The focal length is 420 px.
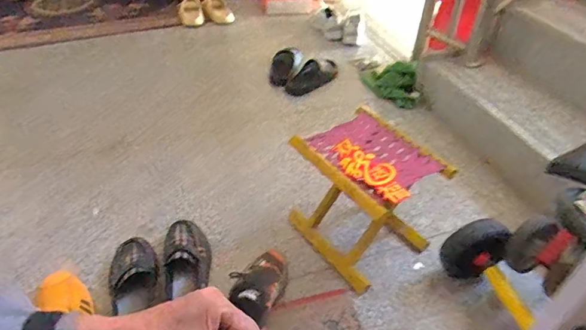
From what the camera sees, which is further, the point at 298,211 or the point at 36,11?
the point at 36,11

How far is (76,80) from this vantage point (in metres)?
1.481

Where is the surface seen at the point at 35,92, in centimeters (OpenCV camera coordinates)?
(-88.3, -24.9, 142.7)

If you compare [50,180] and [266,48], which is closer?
[50,180]

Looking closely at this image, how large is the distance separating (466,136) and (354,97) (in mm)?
404

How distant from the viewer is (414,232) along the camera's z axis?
40.42 inches

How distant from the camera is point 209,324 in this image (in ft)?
1.088

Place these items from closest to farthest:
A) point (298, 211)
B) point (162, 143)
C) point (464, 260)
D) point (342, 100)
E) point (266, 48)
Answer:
point (464, 260)
point (298, 211)
point (162, 143)
point (342, 100)
point (266, 48)

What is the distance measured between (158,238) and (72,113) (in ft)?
2.004

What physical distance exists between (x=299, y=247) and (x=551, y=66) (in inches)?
40.57

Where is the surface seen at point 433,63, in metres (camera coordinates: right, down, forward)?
(0.479, -0.348, 1.419)

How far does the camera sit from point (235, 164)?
1.207m

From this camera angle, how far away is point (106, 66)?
5.122 feet

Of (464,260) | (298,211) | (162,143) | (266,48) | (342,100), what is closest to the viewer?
(464,260)

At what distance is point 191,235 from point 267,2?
1.328 meters

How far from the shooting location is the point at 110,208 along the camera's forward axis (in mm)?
1086

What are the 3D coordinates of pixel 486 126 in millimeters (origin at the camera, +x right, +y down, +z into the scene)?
(587, -117, 1261)

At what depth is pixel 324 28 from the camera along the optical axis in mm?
1797

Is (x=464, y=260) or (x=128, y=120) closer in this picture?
(x=464, y=260)

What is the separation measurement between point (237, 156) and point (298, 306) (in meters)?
0.513

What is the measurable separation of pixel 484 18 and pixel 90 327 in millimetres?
1356

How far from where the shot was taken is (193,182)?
115.6 centimetres

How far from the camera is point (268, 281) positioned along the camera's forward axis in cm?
86.8
